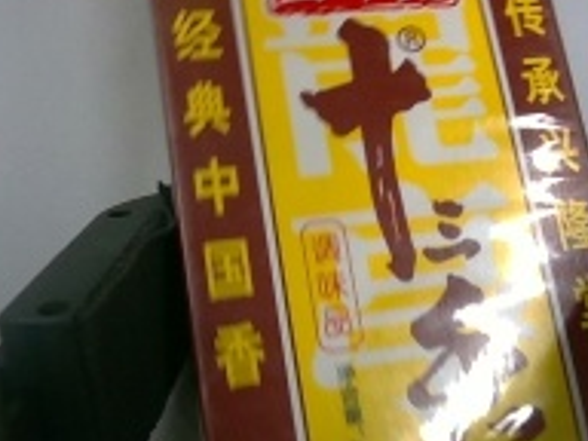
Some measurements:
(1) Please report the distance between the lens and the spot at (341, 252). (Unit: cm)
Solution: 8.5 centimetres.
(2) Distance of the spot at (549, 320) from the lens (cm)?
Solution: 8.4 centimetres.
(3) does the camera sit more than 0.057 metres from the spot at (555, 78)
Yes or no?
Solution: Yes.
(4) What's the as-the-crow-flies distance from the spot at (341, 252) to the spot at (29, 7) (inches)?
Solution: 2.9 inches.
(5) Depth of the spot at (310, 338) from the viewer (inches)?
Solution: 3.1 inches.
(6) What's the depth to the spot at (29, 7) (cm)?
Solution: 12.0 centimetres.
